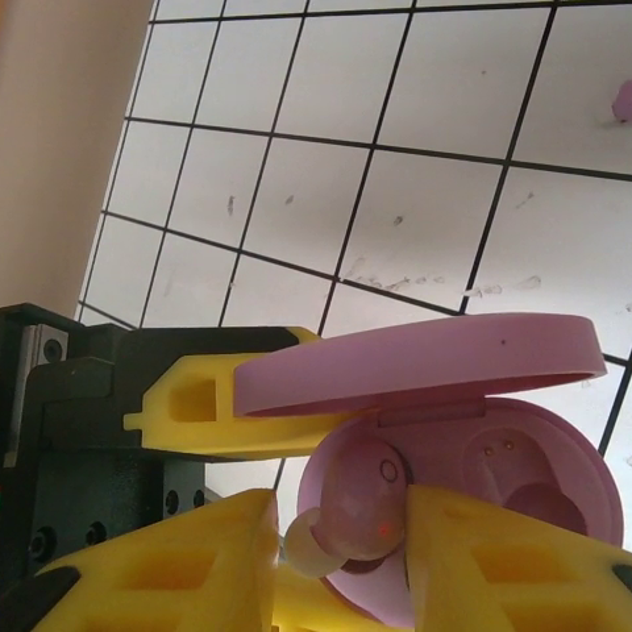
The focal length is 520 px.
Operator: does the gripper need to shift left to line up with the lid at column 464, row 358
Answer yes or no.
Robot: no
Operator: What is the depth value of the lid at column 464, row 358? Use a full sentence.
Robot: The lid at column 464, row 358 lies at roughly 7.2 cm from the camera.
Operator: gap between jaw tips and the pink charging case at column 416, row 385? Use a full sentence.
Robot: From the fingertips, the distance to the pink charging case at column 416, row 385 comes to 3.4 cm.
Operator: How far away from the viewer does the earbud at column 354, row 523 sit? Use a full sentence.
Robot: In this image, the depth of the earbud at column 354, row 523 is roughly 9.1 cm.
Operator: Please state the horizontal and vertical adjustment that aligns the gripper's axis with the earbud at column 354, row 523. Use a full sentence.
Robot: The gripper is lined up with the earbud at column 354, row 523 once it moves 0.2 cm right and 0.0 cm down.
